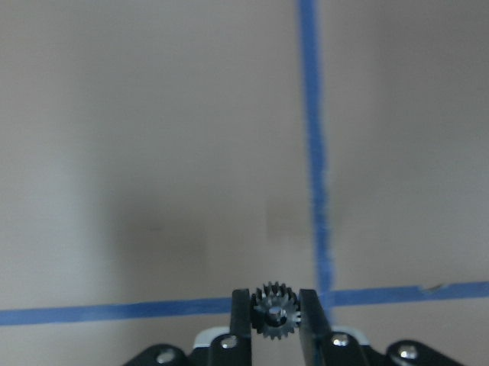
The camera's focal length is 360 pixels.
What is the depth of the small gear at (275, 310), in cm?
14.4
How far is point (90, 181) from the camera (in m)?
0.205
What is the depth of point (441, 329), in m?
0.216
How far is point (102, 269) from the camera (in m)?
0.215
